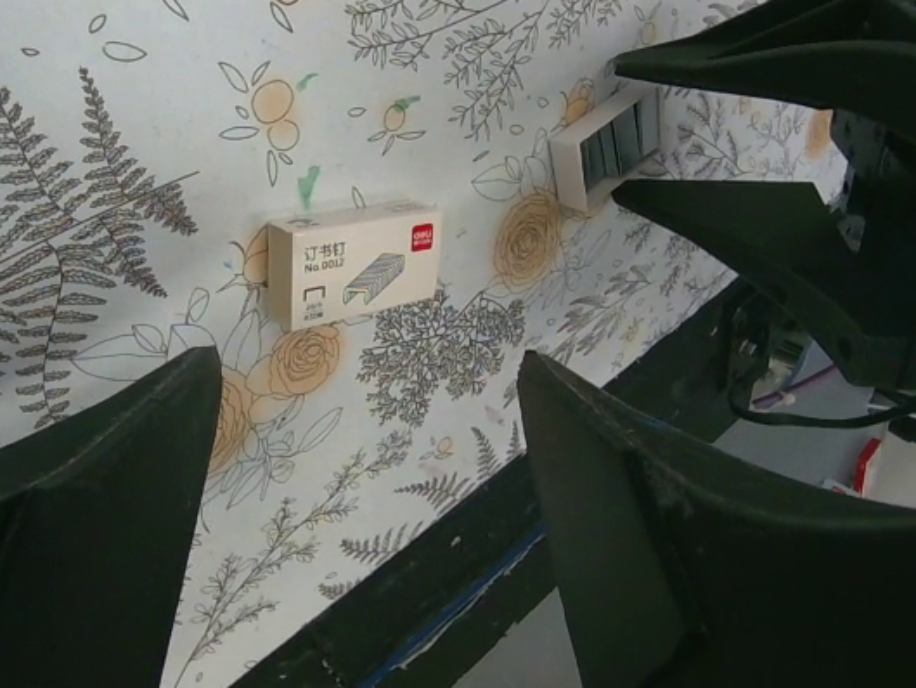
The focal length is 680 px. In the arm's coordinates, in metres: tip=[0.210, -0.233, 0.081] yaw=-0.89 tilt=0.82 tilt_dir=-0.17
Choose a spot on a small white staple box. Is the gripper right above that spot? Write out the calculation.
Small white staple box: pixel (361, 260)
Going straight down, the gripper lands at: (233, 282)
Error right in the picture ≈ 0.033 m
Error up in the picture ≈ 0.004 m
Picture right, in the arm's axes = (cos(yaw), sin(yaw)) = (cos(-0.89), sin(-0.89)) = (0.629, -0.777)
Picture up, in the arm's axes = (-sin(yaw), cos(yaw)) = (0.777, 0.629)
Move = error right * picture right + error up * picture up = 0.033 * (0.629, -0.777) + 0.004 * (0.777, 0.629) = (0.024, -0.023) m
Target = tip + move = (0.210, -0.233) + (0.024, -0.023) = (0.234, -0.256) m
Distance to move = sqrt(0.024^2 + (-0.023)^2) = 0.033 m
Lined up (within 0.02 m)? 0.033 >= 0.02, so no
